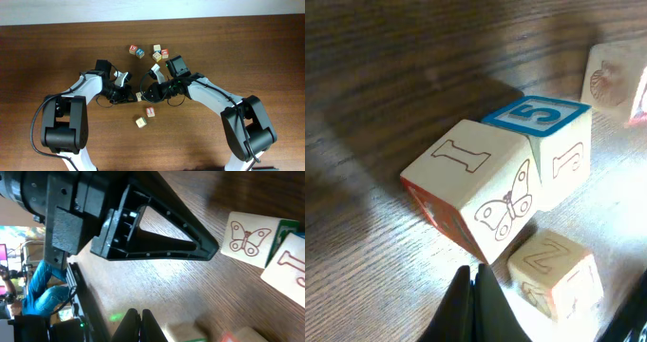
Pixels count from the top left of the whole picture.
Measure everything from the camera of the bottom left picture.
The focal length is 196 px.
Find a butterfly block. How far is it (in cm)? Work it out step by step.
Pixel: (251, 239)
Edges: (252, 265), (265, 215)
Apparent span = √((265 - 252)² + (265 - 215)²) = 52 px
Actual span ≈ 3.0 cm
Depth = focal length · actual span / apparent span = 196 · 3.0 / 52 = 11.3 cm
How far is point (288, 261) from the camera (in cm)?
10.3
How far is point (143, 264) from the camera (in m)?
0.270
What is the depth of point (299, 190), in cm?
12.2
